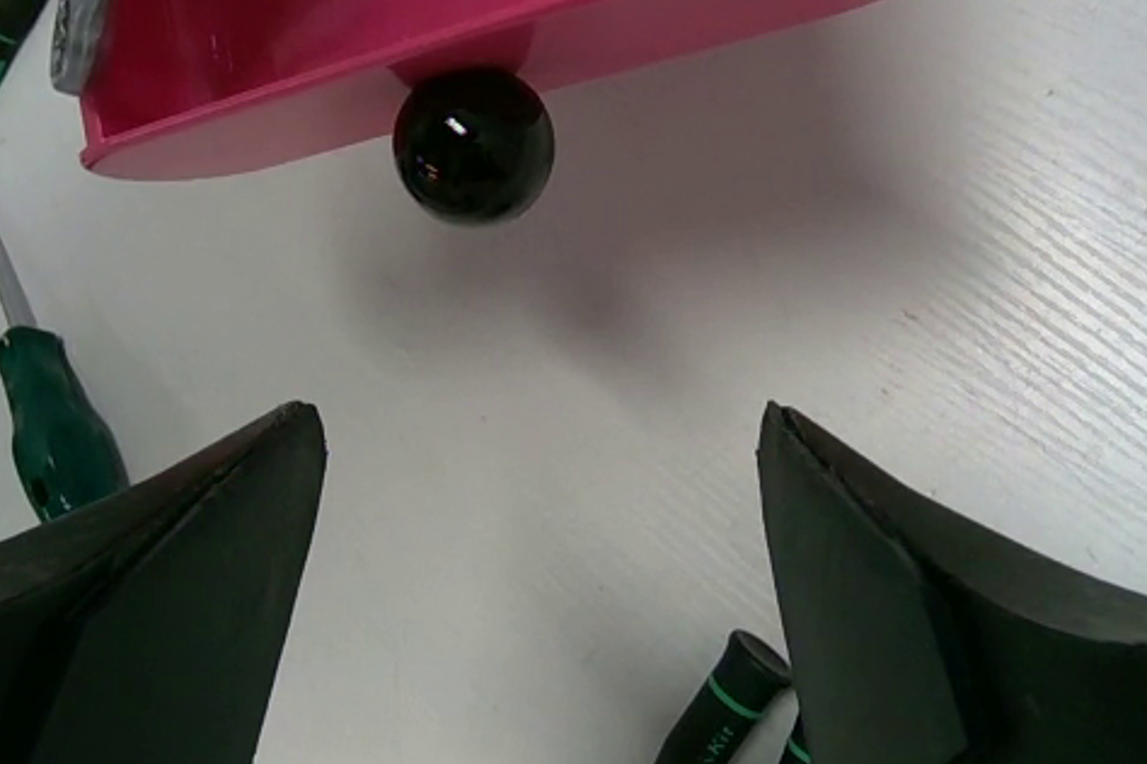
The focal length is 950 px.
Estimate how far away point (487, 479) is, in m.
0.29
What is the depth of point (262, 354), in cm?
34.4
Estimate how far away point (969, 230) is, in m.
0.25
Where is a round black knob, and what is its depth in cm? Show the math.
Location: (473, 141)
Endpoints: (395, 159), (553, 133)
Size in pixels = sqrt((553 - 395)^2 + (159 - 133)^2) = 160 px
Actual size: about 2.9 cm
Depth = focal length * actual size / size in pixels = 950 * 2.9 / 160 = 17.2 cm
